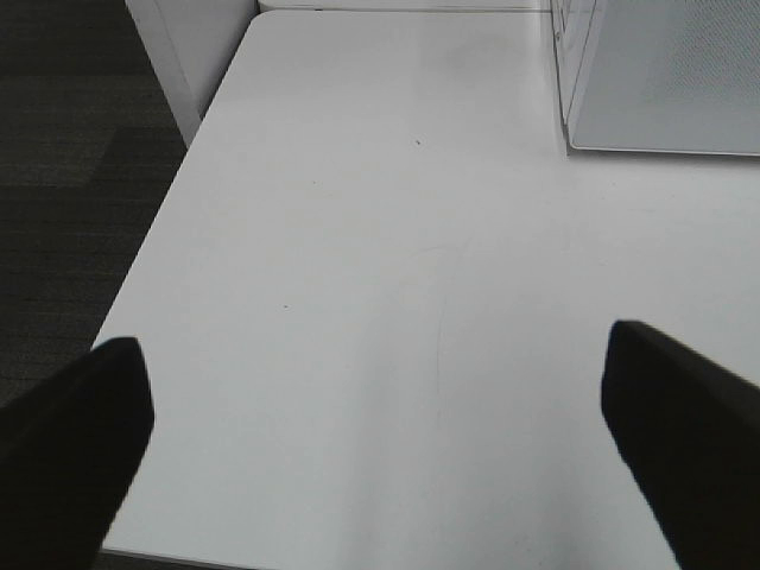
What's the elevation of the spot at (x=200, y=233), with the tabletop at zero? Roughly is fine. about 0 mm
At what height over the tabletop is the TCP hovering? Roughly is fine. about 245 mm
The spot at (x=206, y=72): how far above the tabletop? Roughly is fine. about 17 mm
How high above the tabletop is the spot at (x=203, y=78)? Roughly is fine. about 16 mm
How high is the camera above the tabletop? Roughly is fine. about 359 mm
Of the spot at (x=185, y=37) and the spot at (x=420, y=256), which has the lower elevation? the spot at (x=420, y=256)
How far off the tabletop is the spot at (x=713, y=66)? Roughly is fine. about 94 mm
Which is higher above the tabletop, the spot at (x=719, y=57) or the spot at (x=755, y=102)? the spot at (x=719, y=57)
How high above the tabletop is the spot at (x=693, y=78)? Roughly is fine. about 84 mm
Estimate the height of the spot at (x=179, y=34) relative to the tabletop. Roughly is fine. about 73 mm
